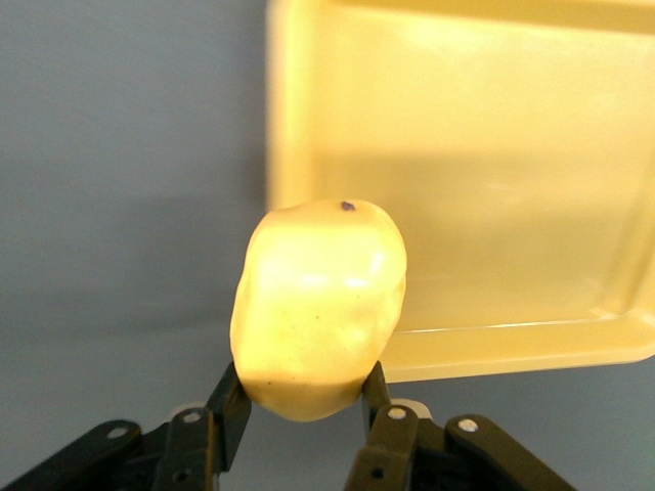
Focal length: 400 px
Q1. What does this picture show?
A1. A black gripper is at a rounded yellow object that looks like a potato, next to a yellow tray on a grey surface.

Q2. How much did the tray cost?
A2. The photo doesn't show what it cost, so I can't tell.

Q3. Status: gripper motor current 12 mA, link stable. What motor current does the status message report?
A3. It reports 12 mA.

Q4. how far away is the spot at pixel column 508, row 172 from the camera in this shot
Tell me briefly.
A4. Approximately 0.269 m.

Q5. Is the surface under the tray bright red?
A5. No, it's grey.

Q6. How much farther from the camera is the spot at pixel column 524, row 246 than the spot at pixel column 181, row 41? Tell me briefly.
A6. Estimated 0.088 m.

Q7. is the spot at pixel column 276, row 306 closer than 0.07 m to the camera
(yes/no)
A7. no

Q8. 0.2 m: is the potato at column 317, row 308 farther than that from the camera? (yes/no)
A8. no

